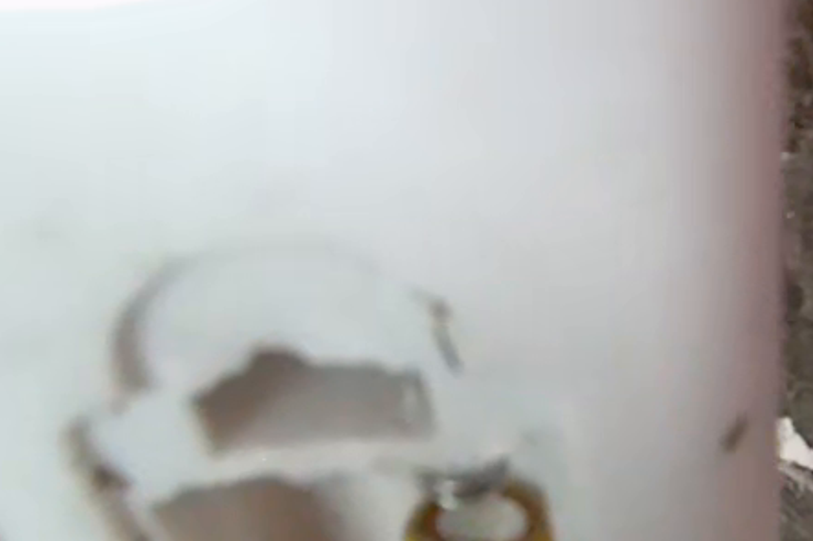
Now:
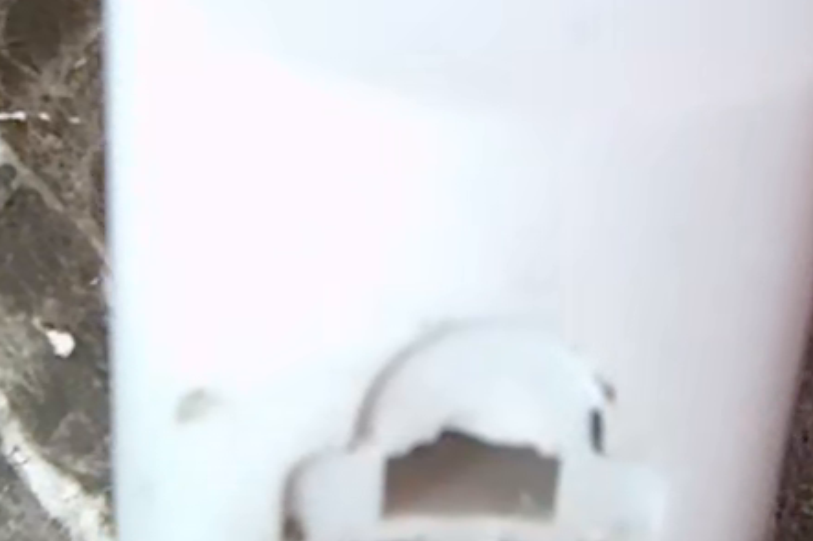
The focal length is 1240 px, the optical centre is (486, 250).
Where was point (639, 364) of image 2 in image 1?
moved
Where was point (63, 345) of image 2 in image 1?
out of view
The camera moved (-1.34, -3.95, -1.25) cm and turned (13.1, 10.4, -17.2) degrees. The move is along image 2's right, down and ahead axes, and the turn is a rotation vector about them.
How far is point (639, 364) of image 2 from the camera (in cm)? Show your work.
Same point in image 1: it moved, so can't triangulate
Depth by eye ≈ 7.7 cm
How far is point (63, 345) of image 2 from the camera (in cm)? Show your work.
Same point in image 1: out of view, so can't triangulate
Depth by eye ≈ 20.8 cm
